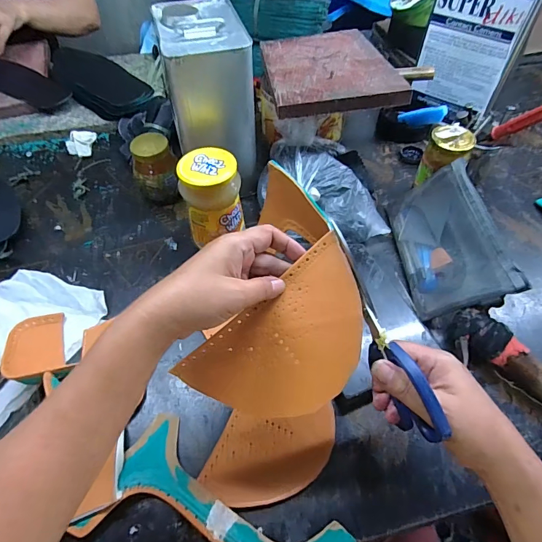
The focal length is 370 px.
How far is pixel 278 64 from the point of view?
603 millimetres

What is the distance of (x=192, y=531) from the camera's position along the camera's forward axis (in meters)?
0.346

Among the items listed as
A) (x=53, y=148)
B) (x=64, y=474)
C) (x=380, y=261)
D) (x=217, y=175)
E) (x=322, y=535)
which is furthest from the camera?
(x=53, y=148)

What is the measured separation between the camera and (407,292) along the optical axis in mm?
504

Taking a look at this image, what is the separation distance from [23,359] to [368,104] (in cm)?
52.3

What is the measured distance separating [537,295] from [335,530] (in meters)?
0.400

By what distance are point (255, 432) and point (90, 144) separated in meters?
0.591

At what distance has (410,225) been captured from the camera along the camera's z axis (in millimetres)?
545

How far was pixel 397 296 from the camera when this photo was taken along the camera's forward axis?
1.563 ft

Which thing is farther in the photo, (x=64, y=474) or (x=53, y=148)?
(x=53, y=148)

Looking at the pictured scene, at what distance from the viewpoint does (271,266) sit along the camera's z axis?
336 mm

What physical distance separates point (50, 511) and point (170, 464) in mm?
156

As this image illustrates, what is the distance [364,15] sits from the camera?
3.479 feet

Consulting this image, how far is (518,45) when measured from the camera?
589mm

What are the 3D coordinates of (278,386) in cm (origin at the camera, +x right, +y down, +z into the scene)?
(0.7, 10.3, 33.5)

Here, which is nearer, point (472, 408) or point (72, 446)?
point (72, 446)

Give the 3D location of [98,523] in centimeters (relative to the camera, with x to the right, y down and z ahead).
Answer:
(-15.9, 23.4, 34.6)

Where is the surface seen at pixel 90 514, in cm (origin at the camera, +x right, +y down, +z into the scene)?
(-16.4, 22.1, 34.0)

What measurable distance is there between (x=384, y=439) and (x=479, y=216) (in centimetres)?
30.0

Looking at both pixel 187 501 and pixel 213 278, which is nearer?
pixel 213 278

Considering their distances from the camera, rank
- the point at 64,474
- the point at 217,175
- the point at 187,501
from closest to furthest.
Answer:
the point at 64,474 → the point at 187,501 → the point at 217,175

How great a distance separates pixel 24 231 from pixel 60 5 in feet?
2.098

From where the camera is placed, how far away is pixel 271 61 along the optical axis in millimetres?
616
